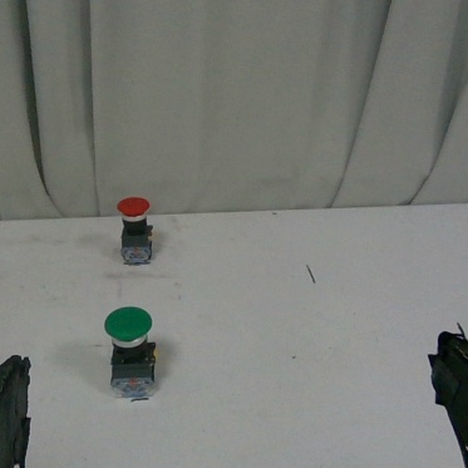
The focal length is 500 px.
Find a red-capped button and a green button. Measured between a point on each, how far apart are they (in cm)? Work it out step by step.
Red-capped button: pixel (131, 207), depth: about 58.1 cm
Green button: pixel (128, 324), depth: about 39.6 cm
Gap in the image plane: about 10.7 cm
Depth gap = 58.1 - 39.6 = 18.5 cm
Total distance = sqrt(gap in the image plane^2 + depth gap^2) = sqrt(10.7^2 + 18.5^2) = 21.4 cm
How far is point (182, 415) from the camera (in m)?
0.41
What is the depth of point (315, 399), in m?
0.42
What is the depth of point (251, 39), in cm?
57.0
